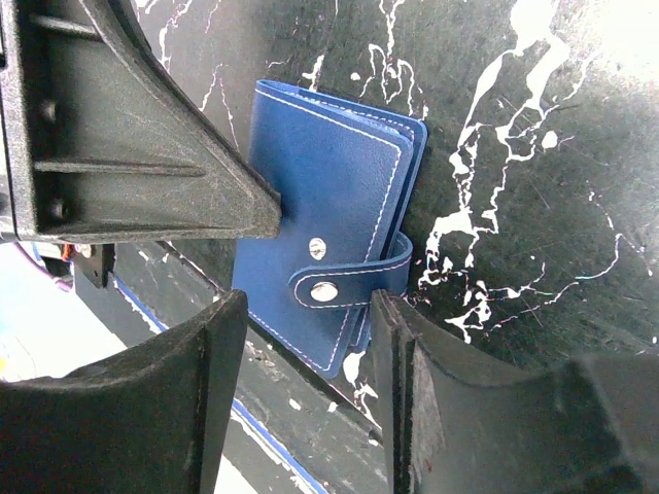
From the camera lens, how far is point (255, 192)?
5.80 inches

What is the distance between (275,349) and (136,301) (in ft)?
0.47

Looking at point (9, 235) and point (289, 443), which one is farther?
point (289, 443)

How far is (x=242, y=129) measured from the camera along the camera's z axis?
19.3 centimetres

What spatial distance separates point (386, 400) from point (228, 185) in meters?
0.09

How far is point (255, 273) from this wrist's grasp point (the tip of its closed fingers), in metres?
0.05

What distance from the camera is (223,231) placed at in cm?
14.9

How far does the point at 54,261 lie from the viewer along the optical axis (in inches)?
15.29

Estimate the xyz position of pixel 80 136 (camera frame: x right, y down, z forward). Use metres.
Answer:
(-0.079, -0.036, 0.127)

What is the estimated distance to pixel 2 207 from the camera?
0.12 m

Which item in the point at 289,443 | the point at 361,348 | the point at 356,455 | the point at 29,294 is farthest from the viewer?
the point at 29,294

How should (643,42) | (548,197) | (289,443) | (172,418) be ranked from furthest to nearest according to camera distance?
(289,443), (548,197), (643,42), (172,418)

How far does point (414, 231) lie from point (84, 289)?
0.33m

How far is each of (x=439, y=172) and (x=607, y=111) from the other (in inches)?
2.01

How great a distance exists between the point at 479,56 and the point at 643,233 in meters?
0.07

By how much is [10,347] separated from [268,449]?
51.1 centimetres

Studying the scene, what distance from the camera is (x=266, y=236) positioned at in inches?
6.12

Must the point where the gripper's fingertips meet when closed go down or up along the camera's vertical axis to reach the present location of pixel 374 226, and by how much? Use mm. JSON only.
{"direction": "up", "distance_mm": 25}

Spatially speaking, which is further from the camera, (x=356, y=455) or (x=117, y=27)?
(x=356, y=455)

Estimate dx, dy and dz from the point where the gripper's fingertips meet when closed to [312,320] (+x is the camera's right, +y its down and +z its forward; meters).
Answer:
(0.001, 0.013, 0.023)

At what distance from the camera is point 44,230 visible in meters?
0.12

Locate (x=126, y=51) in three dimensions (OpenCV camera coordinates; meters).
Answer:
(-0.058, -0.057, 0.114)

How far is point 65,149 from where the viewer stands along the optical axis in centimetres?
12.7

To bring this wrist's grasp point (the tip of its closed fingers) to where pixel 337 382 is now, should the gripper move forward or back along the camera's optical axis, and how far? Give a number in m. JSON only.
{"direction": "forward", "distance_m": 0.053}

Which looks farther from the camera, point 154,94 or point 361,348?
point 361,348

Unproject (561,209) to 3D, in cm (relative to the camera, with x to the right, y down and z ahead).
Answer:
(7.1, -1.3, 12.4)

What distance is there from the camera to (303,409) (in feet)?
0.75
